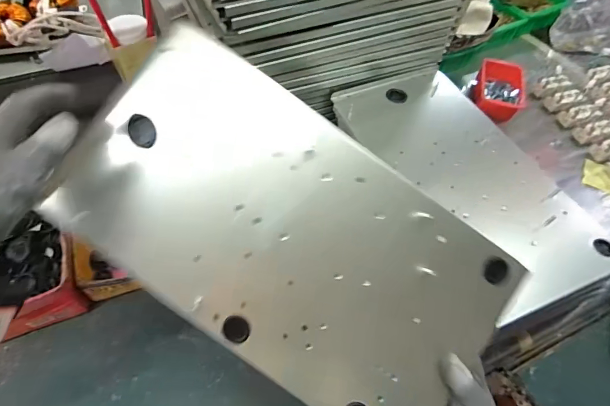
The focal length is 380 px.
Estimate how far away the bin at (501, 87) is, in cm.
94.7
